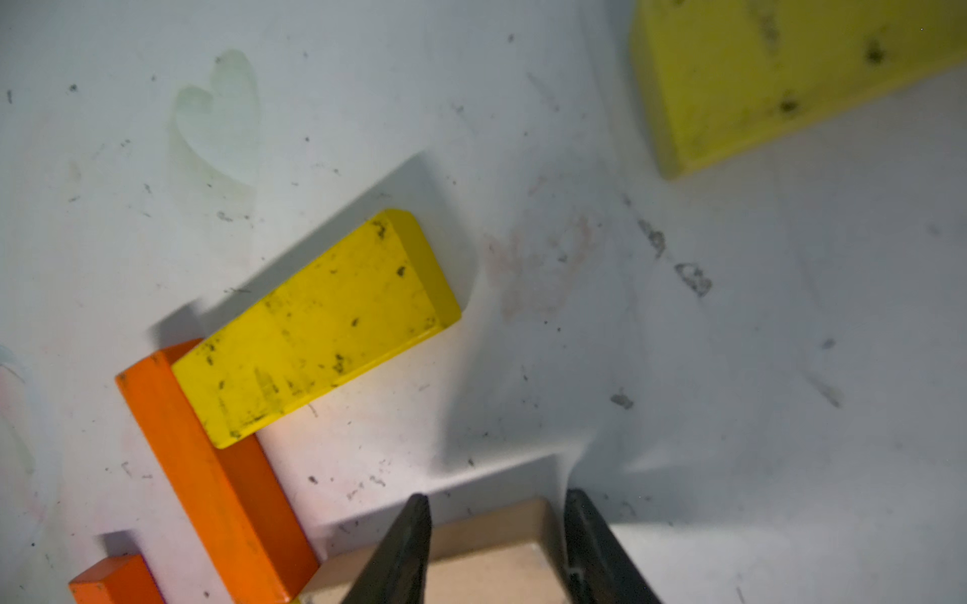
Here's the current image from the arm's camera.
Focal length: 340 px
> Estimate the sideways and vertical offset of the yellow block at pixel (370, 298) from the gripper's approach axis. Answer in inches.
Left: 1.1 inches; up: 2.1 inches.
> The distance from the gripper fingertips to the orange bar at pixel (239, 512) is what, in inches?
About 3.4 inches.
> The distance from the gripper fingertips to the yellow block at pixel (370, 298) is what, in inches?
About 2.5 inches.
